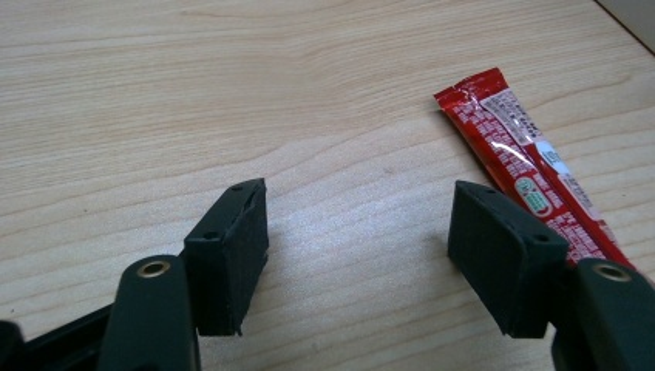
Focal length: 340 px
Q: is there a sachet here
Answer yes or no.
A: yes
Q: Tell me the distance from the viewpoint to the point at (467, 340). Roughly is fine.
A: about 93 mm
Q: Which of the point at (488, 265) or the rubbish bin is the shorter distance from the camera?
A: can't see any rubbish bin
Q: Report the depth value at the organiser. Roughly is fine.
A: not in the image
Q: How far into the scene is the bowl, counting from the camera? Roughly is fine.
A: bowl not visible
Q: Please report the distance between the lens and the point at (471, 133). Roughly is fine.
A: about 122 mm
